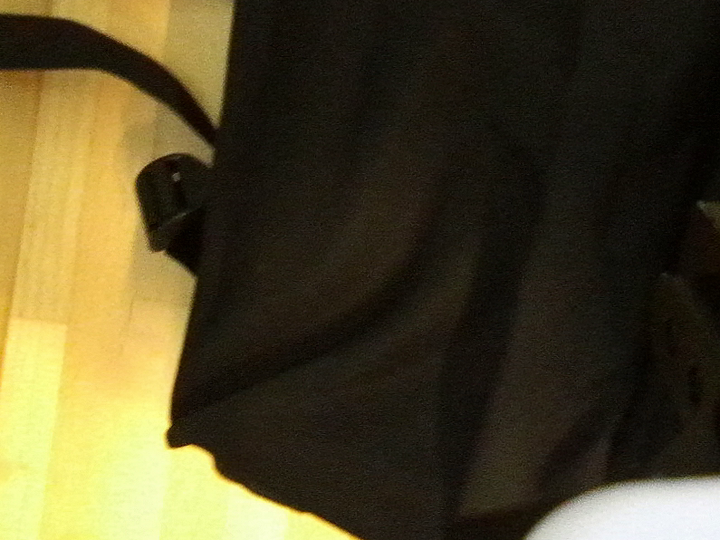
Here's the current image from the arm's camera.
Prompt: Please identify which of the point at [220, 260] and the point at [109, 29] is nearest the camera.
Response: The point at [220, 260]

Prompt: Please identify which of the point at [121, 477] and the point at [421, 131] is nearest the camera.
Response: The point at [421, 131]

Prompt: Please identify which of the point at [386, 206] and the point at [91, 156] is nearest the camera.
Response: The point at [386, 206]

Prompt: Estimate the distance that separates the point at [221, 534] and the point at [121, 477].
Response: 5.1cm

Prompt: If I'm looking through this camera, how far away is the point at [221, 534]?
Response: 42.8cm

